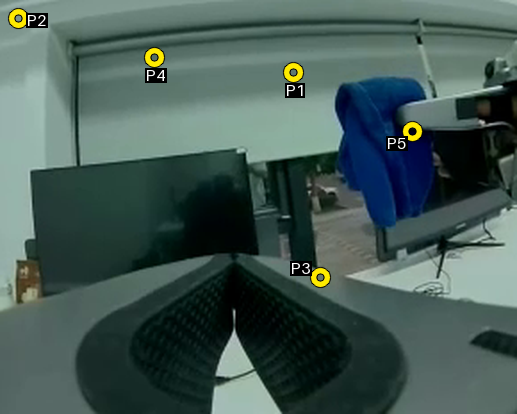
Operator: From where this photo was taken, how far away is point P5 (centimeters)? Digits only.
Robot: 24.7
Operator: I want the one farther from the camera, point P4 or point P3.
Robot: point P4
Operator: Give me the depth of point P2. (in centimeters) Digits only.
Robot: 64.9
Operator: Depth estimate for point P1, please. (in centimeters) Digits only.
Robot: 107.9
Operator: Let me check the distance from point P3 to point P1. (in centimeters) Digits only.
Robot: 115.7
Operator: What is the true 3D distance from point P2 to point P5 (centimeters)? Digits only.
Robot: 135.2
